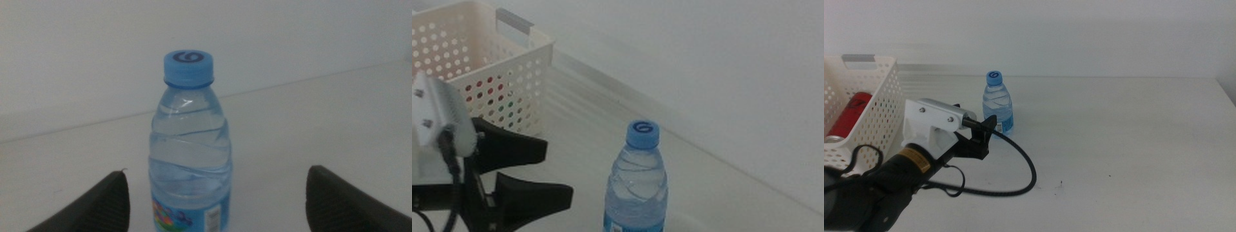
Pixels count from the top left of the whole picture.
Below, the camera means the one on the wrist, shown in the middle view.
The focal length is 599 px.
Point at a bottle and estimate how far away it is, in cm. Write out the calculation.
Location: (637, 195)
Edge pixels: (606, 188), (667, 196)
Span in the image = √((667 − 606)² + (196 − 188)²) = 62 px
Real span ≈ 6.2 cm
Distance from the camera = focal length × real span / span in the image = 599 × 6.2 / 62 = 59.9 cm
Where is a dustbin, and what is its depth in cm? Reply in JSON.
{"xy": [449, 54], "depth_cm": 86.7}
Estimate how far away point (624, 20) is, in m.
0.83
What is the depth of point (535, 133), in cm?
84.1
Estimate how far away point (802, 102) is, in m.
0.68
